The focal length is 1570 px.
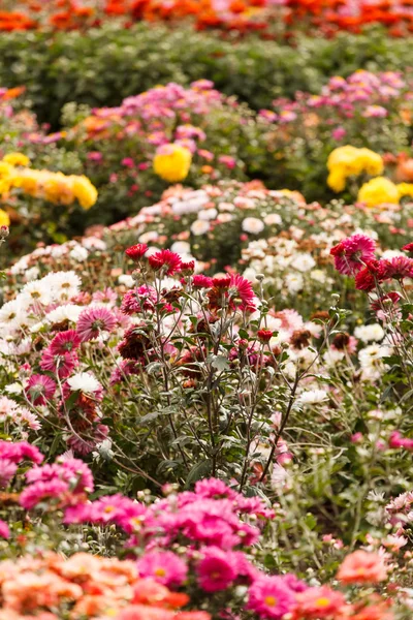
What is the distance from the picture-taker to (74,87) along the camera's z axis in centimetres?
1433

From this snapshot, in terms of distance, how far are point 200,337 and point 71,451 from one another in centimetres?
51

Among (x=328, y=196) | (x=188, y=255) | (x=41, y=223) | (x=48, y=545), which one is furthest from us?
(x=328, y=196)

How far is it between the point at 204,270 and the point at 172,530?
4975 millimetres

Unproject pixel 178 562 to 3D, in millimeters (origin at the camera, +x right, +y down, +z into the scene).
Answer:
(-49, 438, 2720)

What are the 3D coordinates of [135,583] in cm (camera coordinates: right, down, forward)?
(-12, 46, 267)

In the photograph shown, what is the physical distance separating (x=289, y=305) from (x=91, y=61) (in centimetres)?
762

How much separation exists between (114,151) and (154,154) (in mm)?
473

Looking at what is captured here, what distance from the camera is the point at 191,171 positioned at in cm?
1048

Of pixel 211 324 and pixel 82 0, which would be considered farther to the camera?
pixel 82 0

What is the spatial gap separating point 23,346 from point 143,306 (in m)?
0.86

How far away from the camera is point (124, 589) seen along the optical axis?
2.57m

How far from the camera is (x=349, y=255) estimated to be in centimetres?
444

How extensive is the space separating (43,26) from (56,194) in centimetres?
811

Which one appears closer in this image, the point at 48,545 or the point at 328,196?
the point at 48,545

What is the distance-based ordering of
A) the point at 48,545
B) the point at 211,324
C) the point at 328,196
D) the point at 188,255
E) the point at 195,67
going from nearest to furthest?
1. the point at 48,545
2. the point at 211,324
3. the point at 188,255
4. the point at 328,196
5. the point at 195,67

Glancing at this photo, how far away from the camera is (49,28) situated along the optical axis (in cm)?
1599

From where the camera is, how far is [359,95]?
11.7 meters

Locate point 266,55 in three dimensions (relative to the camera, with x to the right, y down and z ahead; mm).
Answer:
(559, -2355, 14514)

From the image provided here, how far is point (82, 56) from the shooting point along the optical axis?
48.3 ft

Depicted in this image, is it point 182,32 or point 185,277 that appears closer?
point 185,277

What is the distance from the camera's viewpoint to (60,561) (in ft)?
9.24

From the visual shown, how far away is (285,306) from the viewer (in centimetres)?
698
